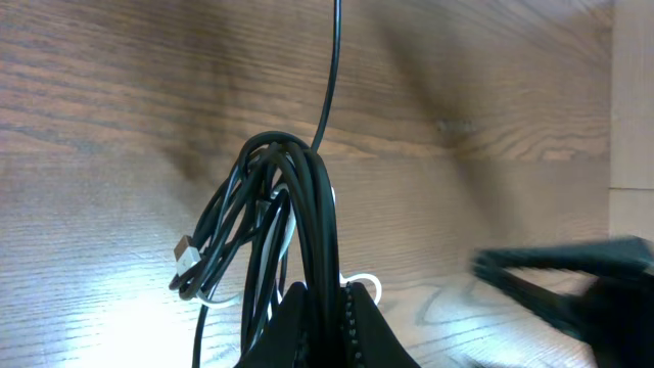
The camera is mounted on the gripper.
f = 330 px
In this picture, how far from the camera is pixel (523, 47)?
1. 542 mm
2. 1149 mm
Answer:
1
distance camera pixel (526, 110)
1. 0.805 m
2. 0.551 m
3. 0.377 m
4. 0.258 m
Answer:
2
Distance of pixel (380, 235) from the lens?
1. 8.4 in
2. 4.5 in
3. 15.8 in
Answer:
3
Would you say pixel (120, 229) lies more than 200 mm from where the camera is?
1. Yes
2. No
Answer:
1
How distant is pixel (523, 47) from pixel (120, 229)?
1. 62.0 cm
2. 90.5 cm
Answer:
1
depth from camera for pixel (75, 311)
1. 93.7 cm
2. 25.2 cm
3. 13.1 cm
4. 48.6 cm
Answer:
2
